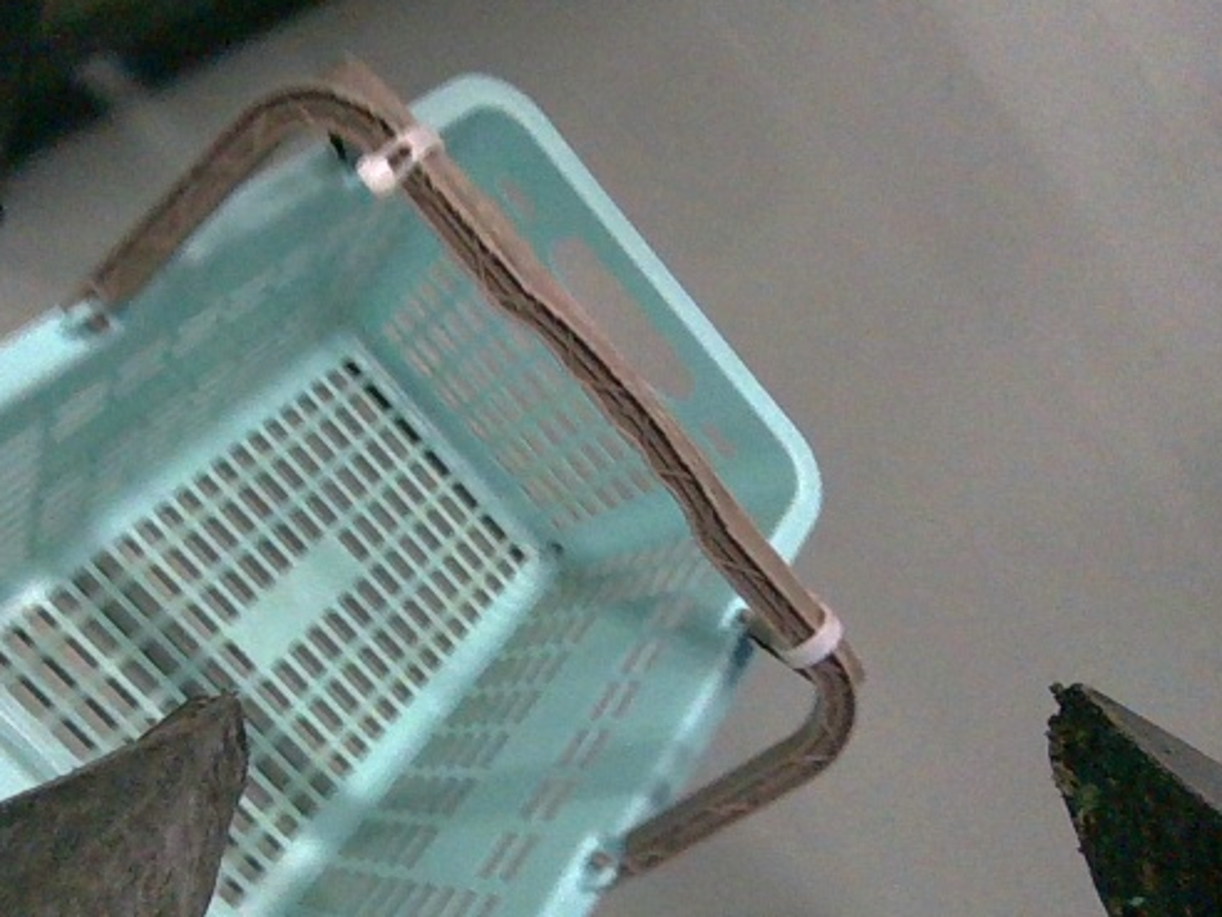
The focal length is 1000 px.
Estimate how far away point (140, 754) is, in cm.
8.7
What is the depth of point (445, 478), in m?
0.616
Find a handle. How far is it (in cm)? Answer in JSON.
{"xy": [351, 108], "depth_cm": 28.1}
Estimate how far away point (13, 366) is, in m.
0.312
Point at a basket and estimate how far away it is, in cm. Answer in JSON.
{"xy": [296, 475], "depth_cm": 56.4}
